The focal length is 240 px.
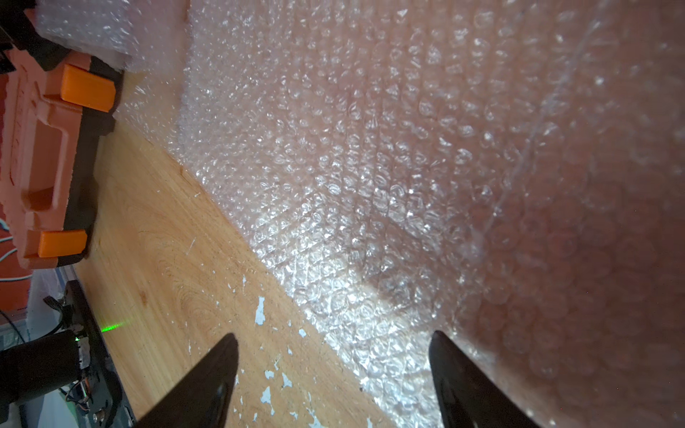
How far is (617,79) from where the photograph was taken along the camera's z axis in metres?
0.081

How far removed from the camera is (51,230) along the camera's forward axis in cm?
29.8

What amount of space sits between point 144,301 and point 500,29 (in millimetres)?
360

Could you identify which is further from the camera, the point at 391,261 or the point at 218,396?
the point at 391,261

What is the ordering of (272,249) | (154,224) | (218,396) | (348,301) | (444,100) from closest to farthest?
(218,396) → (444,100) → (348,301) → (272,249) → (154,224)

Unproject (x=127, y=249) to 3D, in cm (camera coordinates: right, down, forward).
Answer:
(-24.5, 4.3, 28.2)

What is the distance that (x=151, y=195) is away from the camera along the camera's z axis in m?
0.253

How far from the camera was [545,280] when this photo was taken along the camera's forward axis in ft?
0.302

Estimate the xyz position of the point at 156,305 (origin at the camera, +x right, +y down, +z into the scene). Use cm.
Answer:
(-18.7, 9.1, 24.9)

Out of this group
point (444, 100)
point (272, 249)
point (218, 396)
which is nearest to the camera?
point (218, 396)

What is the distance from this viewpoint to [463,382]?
0.071 m

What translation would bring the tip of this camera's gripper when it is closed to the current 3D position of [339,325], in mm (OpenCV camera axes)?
(1, 11, 44)

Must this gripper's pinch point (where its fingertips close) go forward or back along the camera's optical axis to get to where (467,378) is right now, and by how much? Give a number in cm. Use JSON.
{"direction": "back", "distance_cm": 2.5}

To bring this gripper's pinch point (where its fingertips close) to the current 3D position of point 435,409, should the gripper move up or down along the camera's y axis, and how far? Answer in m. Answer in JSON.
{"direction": "down", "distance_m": 0.037}

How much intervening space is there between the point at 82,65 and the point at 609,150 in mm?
417

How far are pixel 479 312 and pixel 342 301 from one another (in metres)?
0.068

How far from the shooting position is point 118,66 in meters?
0.272

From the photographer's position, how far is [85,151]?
0.306 metres

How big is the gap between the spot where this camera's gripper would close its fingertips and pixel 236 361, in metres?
0.041

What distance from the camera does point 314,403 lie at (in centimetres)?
14.9

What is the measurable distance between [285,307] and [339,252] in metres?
0.056

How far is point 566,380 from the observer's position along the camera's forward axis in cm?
9.0

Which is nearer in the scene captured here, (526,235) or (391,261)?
(526,235)

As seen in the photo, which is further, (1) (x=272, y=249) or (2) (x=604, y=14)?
(1) (x=272, y=249)

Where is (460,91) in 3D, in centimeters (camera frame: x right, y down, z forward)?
(5.4, -4.9, 10.4)

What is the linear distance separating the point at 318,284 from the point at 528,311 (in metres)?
0.101

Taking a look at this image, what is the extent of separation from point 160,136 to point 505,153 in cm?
28.9
